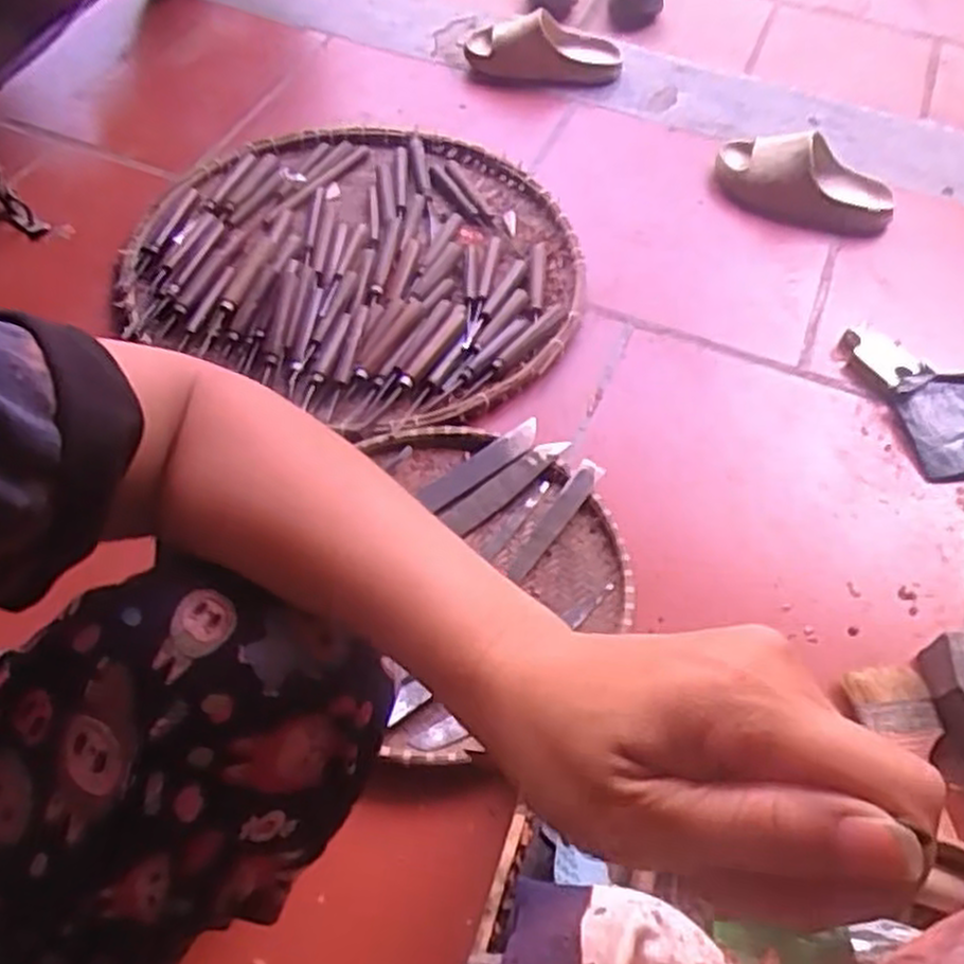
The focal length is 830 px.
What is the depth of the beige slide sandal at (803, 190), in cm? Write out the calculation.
Endpoints: (716, 155), (894, 205)
True size ~ 24.5 cm
Apparent size = sqrt((894 - 716)**2 + (205 - 155)**2) = 185 px
Depth = focal length * true size / apparent size = 830 * 24.5 / 185 = 109.9 cm
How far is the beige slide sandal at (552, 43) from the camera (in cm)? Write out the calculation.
Endpoints: (463, 43), (621, 50)
True size ~ 23.7 cm
Apparent size = sqrt((621 - 463)**2 + (50 - 43)**2) = 158 px
Depth = focal length * true size / apparent size = 830 * 23.7 / 158 = 124.5 cm
